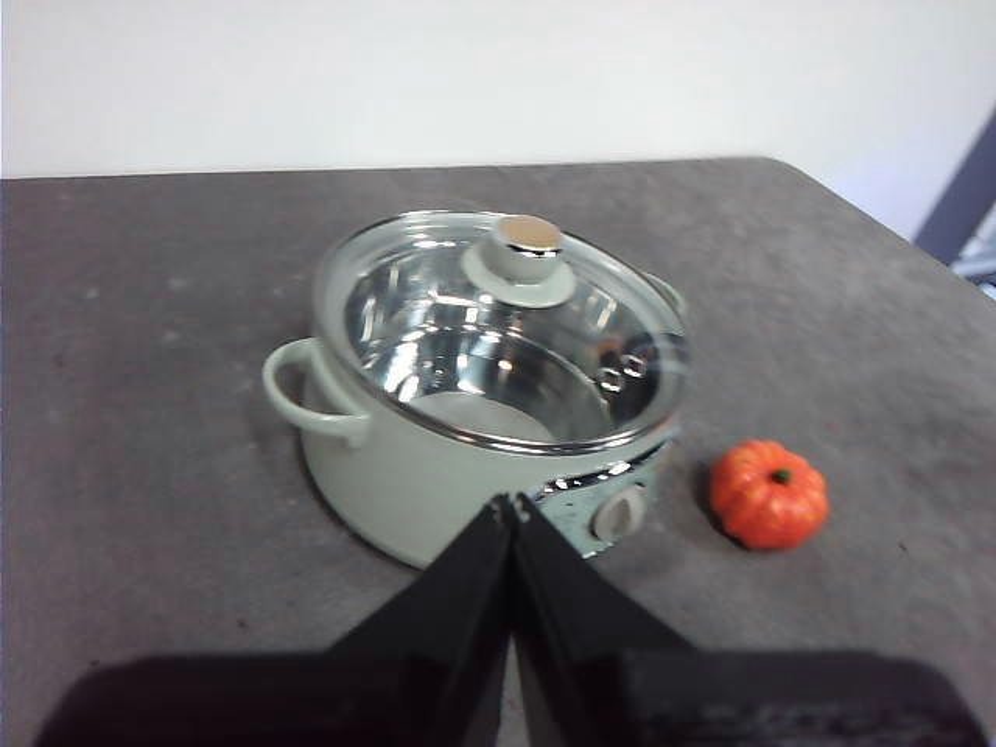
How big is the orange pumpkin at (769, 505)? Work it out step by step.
Actual size: about 7.6 cm
Edge pixels: (769, 441), (769, 547)
Size in the image = 547 - 441 = 106 px
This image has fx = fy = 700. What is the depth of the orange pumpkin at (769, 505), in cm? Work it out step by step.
Distance from the camera = focal length * actual size / size in the image = 700 * 7.6 / 106 = 50.2 cm
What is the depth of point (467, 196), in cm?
85.1
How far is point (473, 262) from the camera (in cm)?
42.0
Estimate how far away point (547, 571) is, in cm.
9.8
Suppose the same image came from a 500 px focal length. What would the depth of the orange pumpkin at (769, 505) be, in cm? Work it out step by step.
Distance from the camera = focal length * actual size / size in the image = 500 * 7.6 / 106 = 35.8 cm
